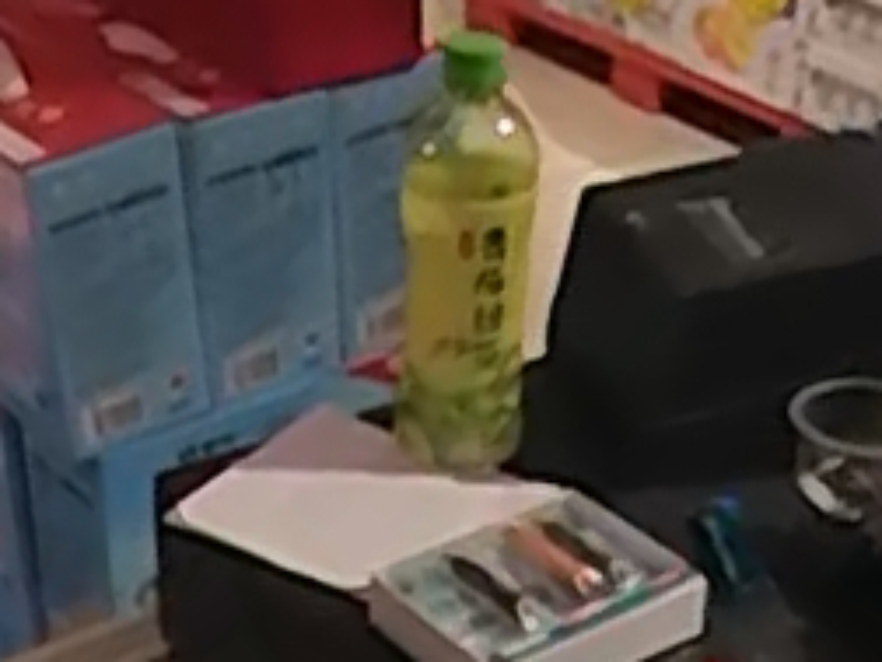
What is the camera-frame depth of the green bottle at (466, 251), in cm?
99.4
